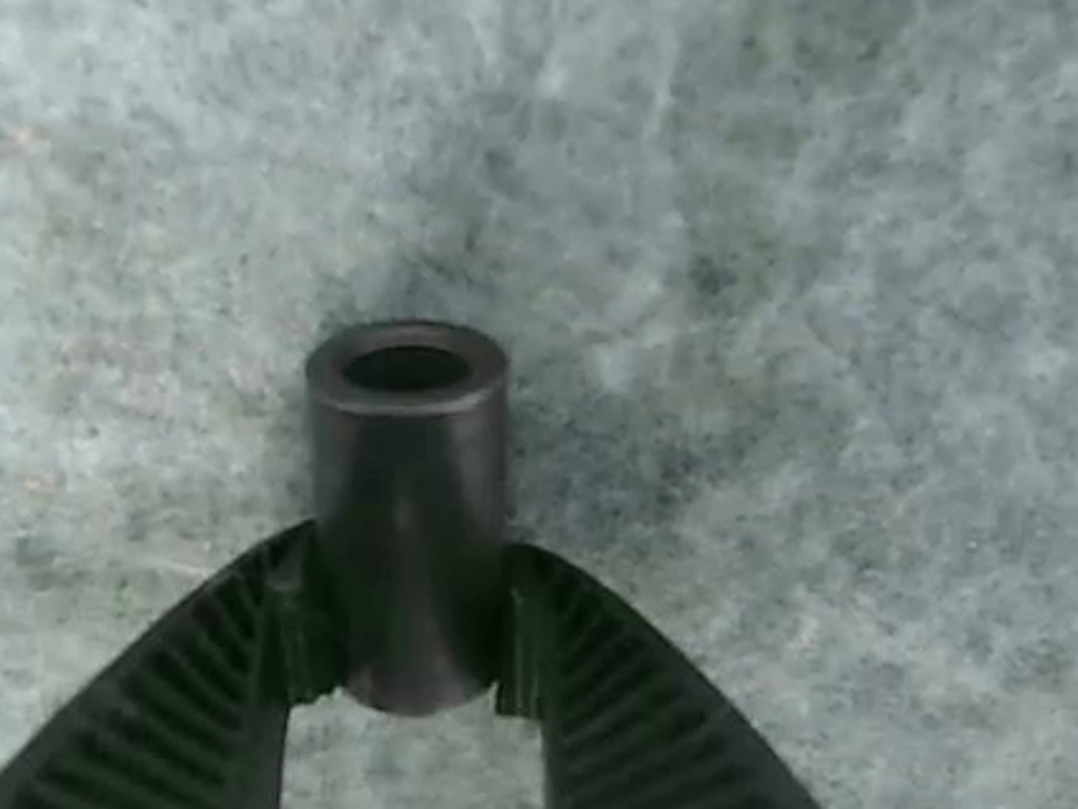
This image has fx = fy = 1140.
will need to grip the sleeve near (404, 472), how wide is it I'd put it at 1.9 centimeters.
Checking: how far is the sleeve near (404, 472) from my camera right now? About 10.3 centimeters from the camera.
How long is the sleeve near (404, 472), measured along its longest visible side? Looks like 3.9 centimeters.
